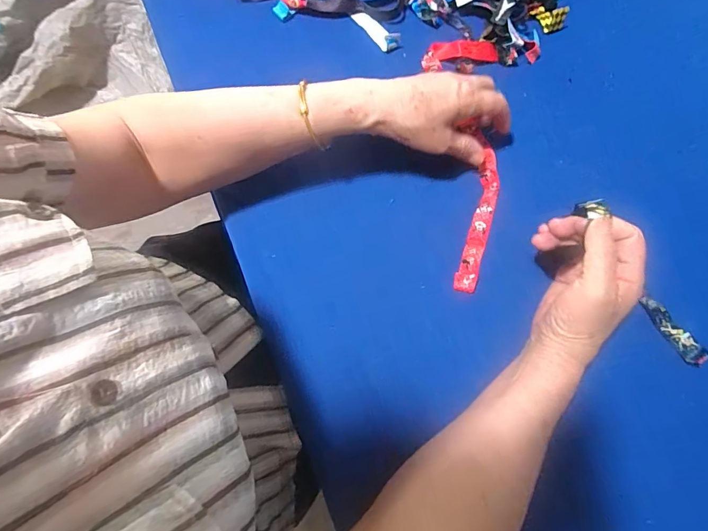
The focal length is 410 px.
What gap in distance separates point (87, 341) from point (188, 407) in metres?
0.064

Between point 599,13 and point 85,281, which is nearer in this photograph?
point 85,281

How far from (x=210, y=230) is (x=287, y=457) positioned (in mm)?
297

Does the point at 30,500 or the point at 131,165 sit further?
the point at 131,165

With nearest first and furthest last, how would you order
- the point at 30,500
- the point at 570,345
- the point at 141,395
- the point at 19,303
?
the point at 30,500 → the point at 19,303 → the point at 141,395 → the point at 570,345

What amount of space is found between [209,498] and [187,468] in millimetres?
19

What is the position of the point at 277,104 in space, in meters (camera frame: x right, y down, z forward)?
(-0.065, -0.141, 0.353)

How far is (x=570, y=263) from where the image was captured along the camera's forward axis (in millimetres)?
380

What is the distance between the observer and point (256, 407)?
1.317ft

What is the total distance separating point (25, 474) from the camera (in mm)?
182

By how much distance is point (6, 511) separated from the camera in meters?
0.174

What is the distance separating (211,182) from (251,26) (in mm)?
251

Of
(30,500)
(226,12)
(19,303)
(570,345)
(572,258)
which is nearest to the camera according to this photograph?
(30,500)

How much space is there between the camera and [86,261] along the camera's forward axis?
0.230 m

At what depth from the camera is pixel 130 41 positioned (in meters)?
1.102

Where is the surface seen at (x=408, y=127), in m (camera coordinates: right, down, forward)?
(0.050, -0.125, 0.354)

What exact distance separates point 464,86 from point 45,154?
0.320 metres

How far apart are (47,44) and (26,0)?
0.267m

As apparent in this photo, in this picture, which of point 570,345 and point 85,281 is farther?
point 570,345

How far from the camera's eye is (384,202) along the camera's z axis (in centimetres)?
43.7

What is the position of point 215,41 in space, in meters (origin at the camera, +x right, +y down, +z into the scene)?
(-0.178, -0.293, 0.528)

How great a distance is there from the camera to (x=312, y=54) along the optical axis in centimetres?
50.9

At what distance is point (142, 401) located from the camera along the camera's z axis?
230 mm
